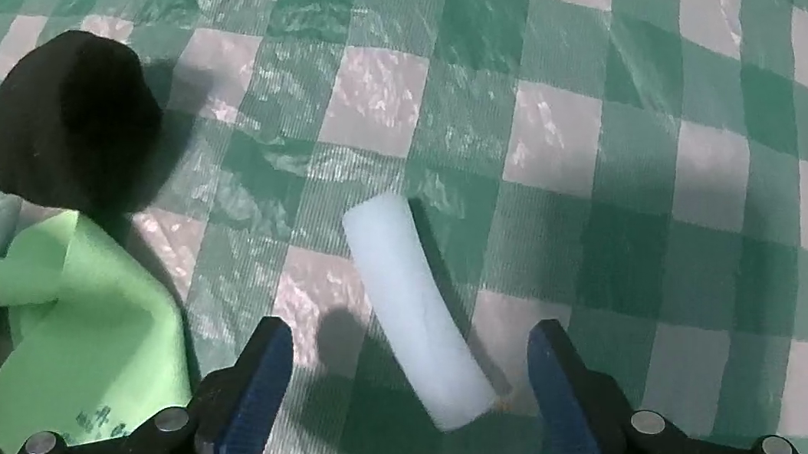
> wondering how long the white foam roll is
No need to be exact. Use a full sentence.
The estimated length of the white foam roll is 3 in.
> What distance separates the white foam roll from the camera? No need to be exact. Use a full sentence.
The z-distance from the camera to the white foam roll is 5 in.
> distance the white foam roll at column 429, row 348 and the green-and-white checked cloth at column 642, row 133
No need to be exact. Use a full sentence.
The Euclidean distance from the white foam roll at column 429, row 348 to the green-and-white checked cloth at column 642, row 133 measures 4 in.
